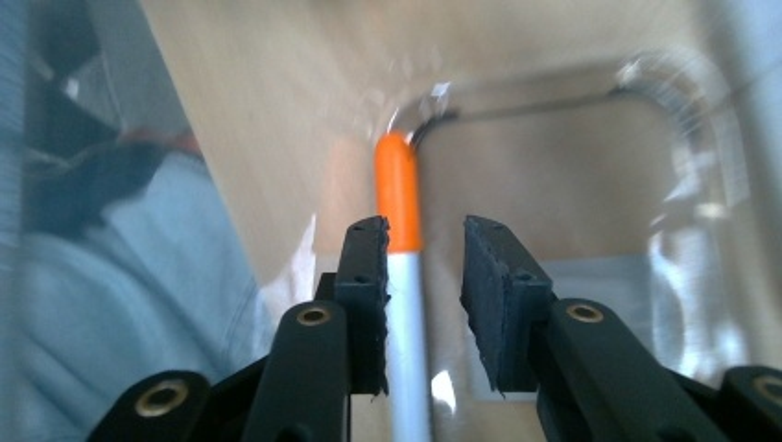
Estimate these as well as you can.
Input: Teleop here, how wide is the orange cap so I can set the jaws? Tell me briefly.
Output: Looks like 1.5 cm.
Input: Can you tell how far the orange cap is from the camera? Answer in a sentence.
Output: The depth is 15.2 cm.
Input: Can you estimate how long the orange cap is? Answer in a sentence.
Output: I make the orange cap about 4.5 cm.
